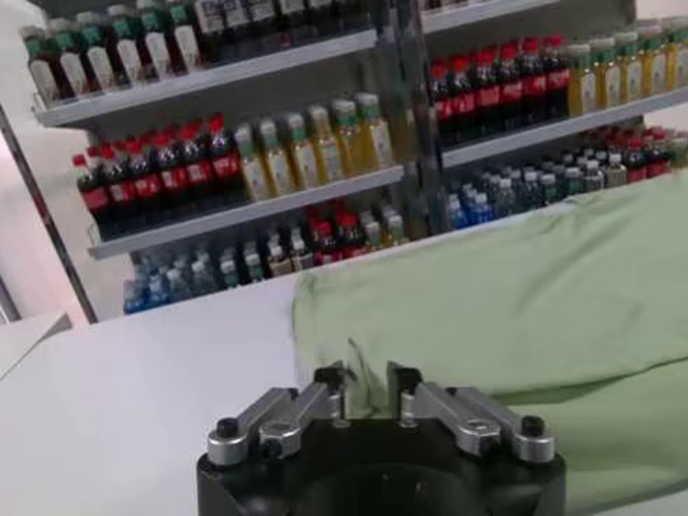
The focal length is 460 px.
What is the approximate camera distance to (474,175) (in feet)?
5.055

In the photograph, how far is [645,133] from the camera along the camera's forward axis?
147.8 cm

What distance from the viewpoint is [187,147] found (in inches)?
48.40

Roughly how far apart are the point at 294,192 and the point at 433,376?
1031 millimetres

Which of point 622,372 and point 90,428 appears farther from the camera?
point 90,428

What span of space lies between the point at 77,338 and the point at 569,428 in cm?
46.0

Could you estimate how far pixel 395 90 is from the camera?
119.5cm

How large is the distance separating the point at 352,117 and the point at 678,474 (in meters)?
1.184

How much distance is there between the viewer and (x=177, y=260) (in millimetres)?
1375

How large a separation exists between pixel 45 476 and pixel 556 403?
312 mm

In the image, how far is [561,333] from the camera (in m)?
0.307

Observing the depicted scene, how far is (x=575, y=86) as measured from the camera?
4.374ft

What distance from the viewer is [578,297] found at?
34.0 cm

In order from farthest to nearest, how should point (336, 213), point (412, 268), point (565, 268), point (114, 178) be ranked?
1. point (336, 213)
2. point (114, 178)
3. point (412, 268)
4. point (565, 268)

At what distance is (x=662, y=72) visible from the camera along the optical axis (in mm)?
1348

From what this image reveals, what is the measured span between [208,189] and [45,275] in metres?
1.183

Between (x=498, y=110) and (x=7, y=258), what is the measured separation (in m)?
1.972

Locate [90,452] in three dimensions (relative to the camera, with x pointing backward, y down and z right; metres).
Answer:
(-0.295, 0.126, -0.166)

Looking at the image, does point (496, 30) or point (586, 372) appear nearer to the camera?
point (586, 372)

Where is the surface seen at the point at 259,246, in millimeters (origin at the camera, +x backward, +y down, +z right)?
(-1450, -37, -264)

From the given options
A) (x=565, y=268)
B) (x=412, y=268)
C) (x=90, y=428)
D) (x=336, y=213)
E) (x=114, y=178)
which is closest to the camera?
(x=90, y=428)

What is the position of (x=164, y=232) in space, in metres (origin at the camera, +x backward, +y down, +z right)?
(-1.235, -0.070, -0.483)

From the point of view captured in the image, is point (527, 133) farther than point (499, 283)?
Yes
